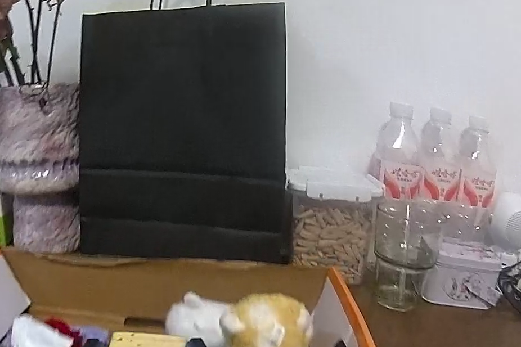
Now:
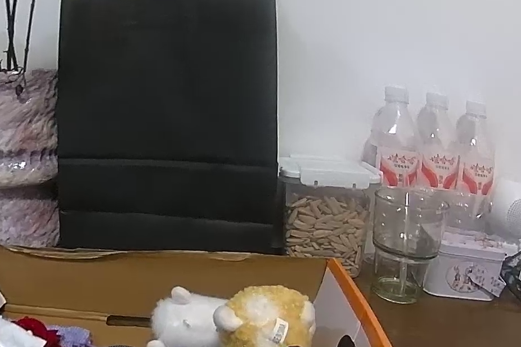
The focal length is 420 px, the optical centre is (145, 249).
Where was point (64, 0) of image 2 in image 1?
[85, 17]
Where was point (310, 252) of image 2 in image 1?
[316, 260]
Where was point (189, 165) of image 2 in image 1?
[203, 177]
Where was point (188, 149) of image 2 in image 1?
[202, 163]
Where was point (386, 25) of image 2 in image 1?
[393, 42]
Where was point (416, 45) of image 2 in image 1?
[421, 62]
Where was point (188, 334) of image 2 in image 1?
[198, 336]
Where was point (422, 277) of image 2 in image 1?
[420, 286]
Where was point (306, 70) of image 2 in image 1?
[316, 86]
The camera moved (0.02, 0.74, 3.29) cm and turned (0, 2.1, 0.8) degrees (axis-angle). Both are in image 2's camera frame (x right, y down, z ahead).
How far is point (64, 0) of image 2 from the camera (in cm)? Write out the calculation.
Same point in image 1: (85, 17)
Lens distortion: too large to triangulate
Depth by eye ≈ 43.4 cm
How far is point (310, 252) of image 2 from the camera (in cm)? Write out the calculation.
Same point in image 1: (316, 260)
Lens distortion: too large to triangulate
Depth by eye ≈ 45.4 cm
